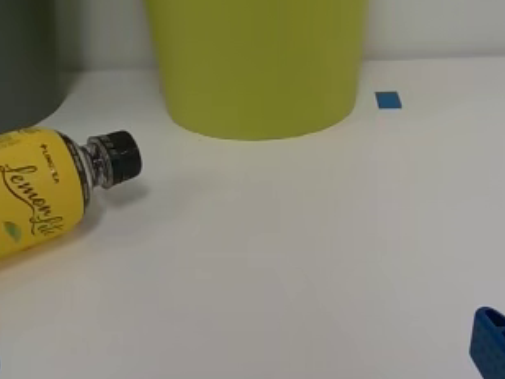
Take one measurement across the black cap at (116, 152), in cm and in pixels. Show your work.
True span ≈ 2.8 cm
Edges: (108, 135), (129, 178)
Span in pixels = √((129 − 108)² + (178 − 135)²) = 48 px
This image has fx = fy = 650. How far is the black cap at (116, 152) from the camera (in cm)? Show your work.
Distance from the camera = focal length × true span ÷ span in pixels = 650 × 2.8 ÷ 48 = 37.9 cm
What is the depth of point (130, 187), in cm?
42.2
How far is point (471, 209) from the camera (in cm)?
37.6
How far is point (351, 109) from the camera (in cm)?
51.7
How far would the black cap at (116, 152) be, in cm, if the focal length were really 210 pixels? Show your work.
Distance from the camera = focal length × true span ÷ span in pixels = 210 × 2.8 ÷ 48 = 12.2 cm
